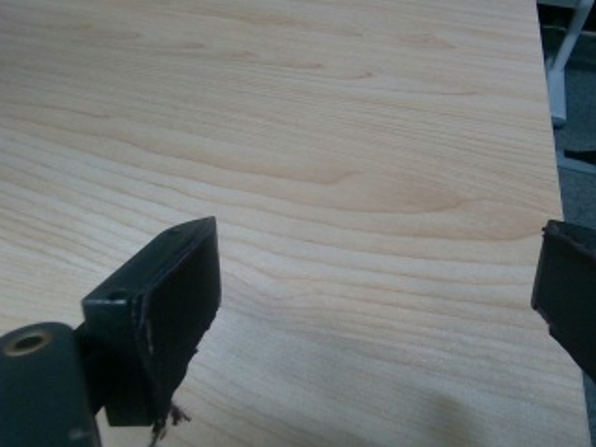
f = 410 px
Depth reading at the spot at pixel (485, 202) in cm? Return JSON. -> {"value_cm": 17.1}
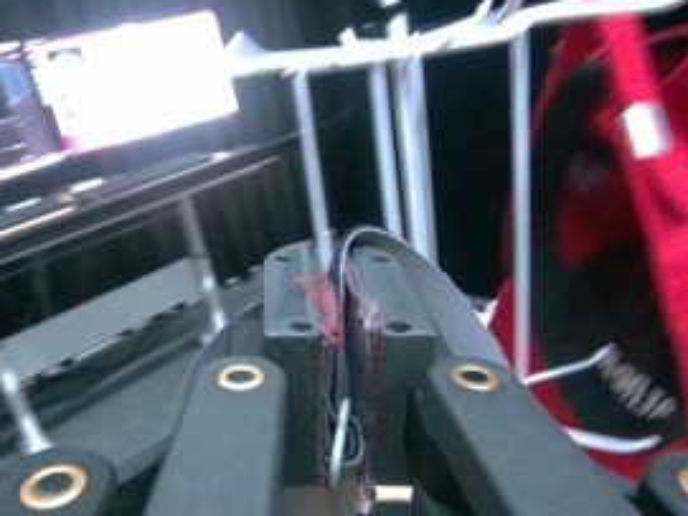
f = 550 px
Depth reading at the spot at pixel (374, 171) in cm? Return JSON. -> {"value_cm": 171.6}
